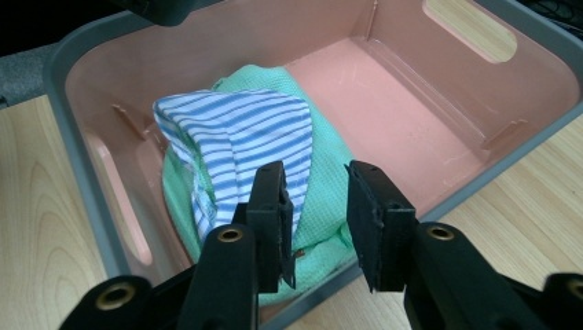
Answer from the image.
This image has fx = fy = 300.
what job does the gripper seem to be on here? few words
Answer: handling cloths in a bin
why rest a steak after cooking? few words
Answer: so the juices redistribute
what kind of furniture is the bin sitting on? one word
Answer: table
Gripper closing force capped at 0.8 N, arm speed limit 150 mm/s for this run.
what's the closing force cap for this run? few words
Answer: 0.8 N
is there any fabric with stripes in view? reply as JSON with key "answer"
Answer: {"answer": "yes"}
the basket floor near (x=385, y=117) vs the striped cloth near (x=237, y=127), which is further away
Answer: the basket floor
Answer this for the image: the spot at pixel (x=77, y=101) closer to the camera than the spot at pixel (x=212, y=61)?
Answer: yes
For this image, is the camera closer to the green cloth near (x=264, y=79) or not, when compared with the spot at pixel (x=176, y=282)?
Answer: no
